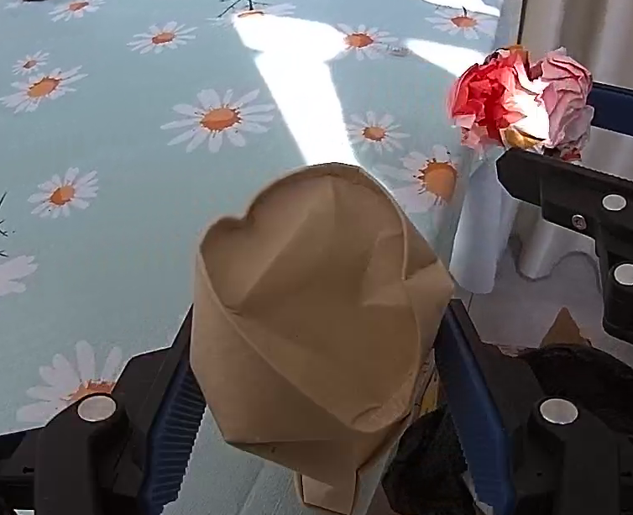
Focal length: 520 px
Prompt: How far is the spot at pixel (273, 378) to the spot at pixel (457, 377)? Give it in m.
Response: 0.039 metres.

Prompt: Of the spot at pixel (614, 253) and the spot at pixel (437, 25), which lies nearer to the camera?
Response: The spot at pixel (614, 253).

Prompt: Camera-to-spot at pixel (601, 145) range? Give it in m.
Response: 0.850 metres.

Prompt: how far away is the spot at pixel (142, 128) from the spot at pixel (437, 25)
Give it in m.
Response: 0.246 metres.

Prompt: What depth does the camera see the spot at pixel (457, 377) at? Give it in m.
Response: 0.099 metres.

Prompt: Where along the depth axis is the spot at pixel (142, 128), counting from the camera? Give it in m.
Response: 0.293 metres.

